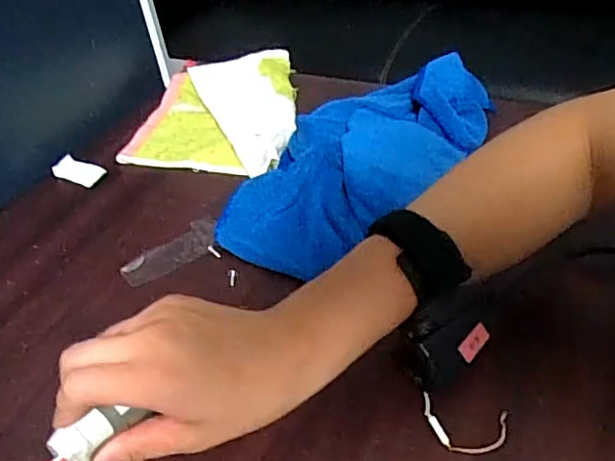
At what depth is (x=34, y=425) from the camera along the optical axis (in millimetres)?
368

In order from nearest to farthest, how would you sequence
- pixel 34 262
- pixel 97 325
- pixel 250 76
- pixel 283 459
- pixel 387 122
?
pixel 283 459 → pixel 97 325 → pixel 34 262 → pixel 387 122 → pixel 250 76

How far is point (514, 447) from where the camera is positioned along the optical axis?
33.1 centimetres

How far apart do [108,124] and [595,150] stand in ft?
1.80

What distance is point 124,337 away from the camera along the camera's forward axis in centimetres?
28.5

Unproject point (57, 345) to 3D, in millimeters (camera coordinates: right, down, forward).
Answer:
(-183, 84, 421)

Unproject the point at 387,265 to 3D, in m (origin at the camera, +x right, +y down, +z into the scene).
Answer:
(0.045, 0.019, 0.329)

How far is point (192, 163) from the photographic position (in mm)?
582

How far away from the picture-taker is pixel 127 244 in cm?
50.4

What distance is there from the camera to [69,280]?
1.549 feet

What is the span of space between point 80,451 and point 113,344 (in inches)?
2.10

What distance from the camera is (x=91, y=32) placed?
645 mm

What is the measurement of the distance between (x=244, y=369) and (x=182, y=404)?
35 millimetres

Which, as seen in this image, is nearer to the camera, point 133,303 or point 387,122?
point 133,303

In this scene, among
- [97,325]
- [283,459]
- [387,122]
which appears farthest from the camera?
[387,122]

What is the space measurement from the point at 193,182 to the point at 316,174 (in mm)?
137

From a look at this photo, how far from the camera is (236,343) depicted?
29.5 centimetres

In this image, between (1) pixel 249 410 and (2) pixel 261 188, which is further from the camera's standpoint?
(2) pixel 261 188

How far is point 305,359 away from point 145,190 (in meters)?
0.32

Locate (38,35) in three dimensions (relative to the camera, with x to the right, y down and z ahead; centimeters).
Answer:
(-28.6, -20.8, 62.1)

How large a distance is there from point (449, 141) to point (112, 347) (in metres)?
0.37

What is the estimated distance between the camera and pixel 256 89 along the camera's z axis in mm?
674

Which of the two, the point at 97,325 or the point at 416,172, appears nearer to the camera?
the point at 97,325
